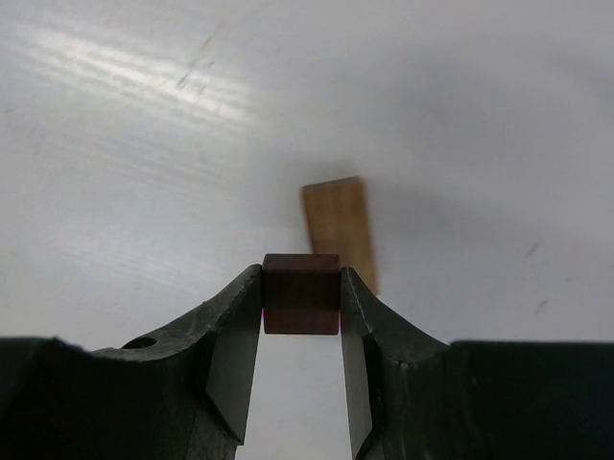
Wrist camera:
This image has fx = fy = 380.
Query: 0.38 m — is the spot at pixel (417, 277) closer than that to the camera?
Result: yes
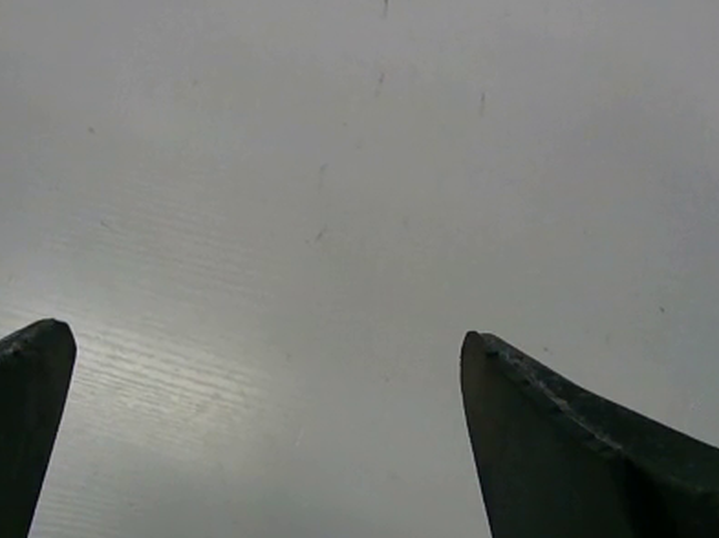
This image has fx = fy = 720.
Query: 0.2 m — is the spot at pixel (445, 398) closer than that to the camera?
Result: no
